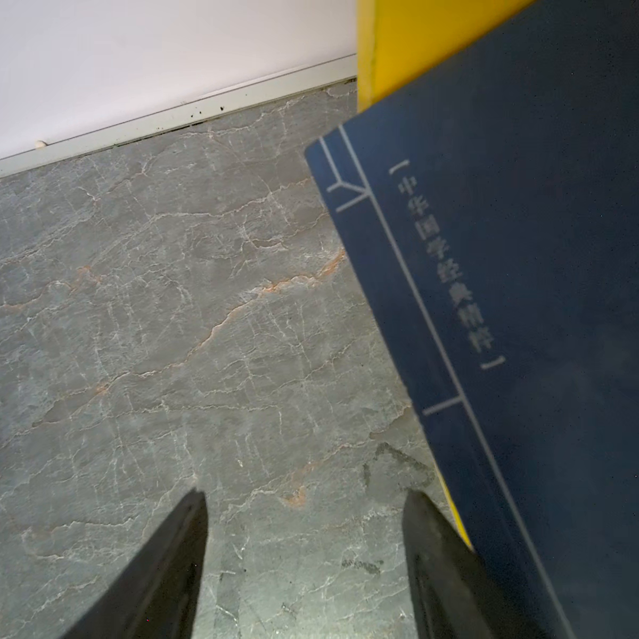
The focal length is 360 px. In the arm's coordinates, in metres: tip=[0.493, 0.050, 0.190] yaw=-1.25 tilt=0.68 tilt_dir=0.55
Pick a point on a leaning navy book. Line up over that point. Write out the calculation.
Leaning navy book: at (616, 331)
Going straight down, the gripper lands at: (342, 430)
Error right in the image ~ 0.065 m
Error up in the image ~ 0.041 m
Image right, in the arm's axes = (cos(yaw), sin(yaw)) = (cos(-1.25), sin(-1.25)) = (0.315, -0.949)
Image up, in the arm's axes = (-sin(yaw), cos(yaw)) = (0.949, 0.315)
Move = error right * image right + error up * image up = 0.065 * (0.315, -0.949) + 0.041 * (0.949, 0.315) = (0.059, -0.049) m
Goal = tip + move = (0.493, 0.050) + (0.059, -0.049) = (0.552, 0.001) m
Length of the move = sqrt(0.059**2 + (-0.049)**2) = 0.077 m
Already lined up (within 0.02 m)? 0.077 >= 0.02, so no
